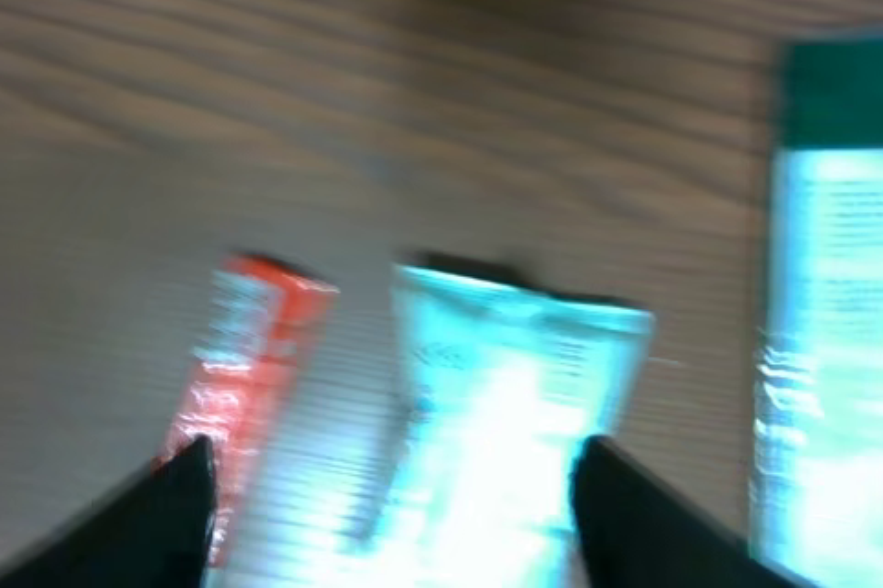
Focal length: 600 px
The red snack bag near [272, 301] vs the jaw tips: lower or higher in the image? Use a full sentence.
The red snack bag near [272, 301] is higher in the image.

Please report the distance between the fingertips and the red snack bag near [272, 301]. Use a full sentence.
From the fingertips, the distance to the red snack bag comes to 0.136 meters.

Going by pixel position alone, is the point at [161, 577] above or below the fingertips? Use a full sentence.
The point at [161, 577] appears below the fingertips in the image.

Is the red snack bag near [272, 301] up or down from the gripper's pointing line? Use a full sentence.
To aim directly at the red snack bag near [272, 301], the end effector must shift, in its own frame, down.

